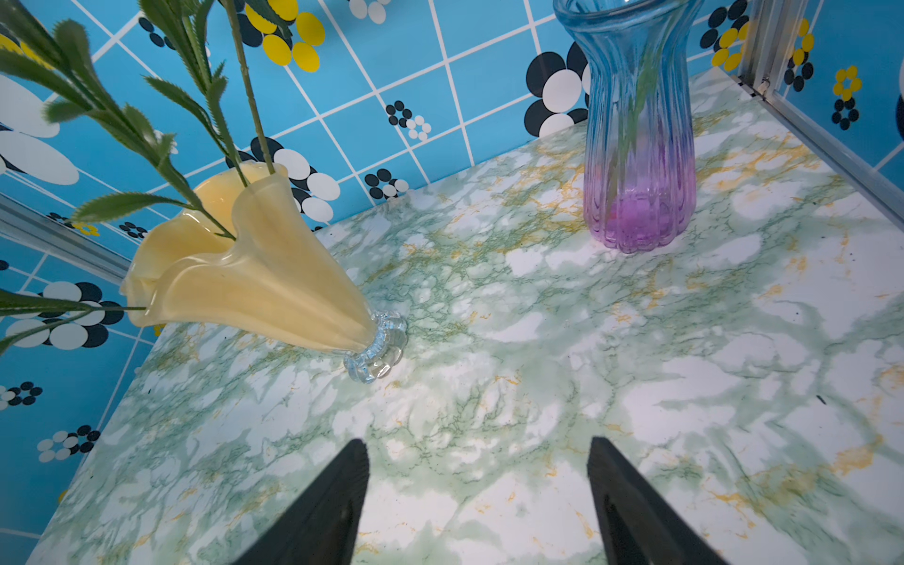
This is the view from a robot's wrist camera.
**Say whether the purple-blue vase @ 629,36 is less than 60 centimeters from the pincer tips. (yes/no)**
Yes

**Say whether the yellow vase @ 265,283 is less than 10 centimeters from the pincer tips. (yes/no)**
No

